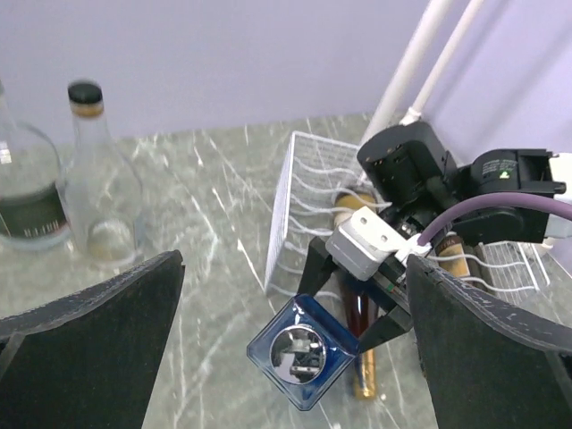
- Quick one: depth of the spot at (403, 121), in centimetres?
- It's roughly 92.1 cm from the lens.
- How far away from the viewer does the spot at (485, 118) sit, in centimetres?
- That's 88.6 cm.
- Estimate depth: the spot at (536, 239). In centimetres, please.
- Maybe 32.2 cm.
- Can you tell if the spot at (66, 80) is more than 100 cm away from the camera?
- No
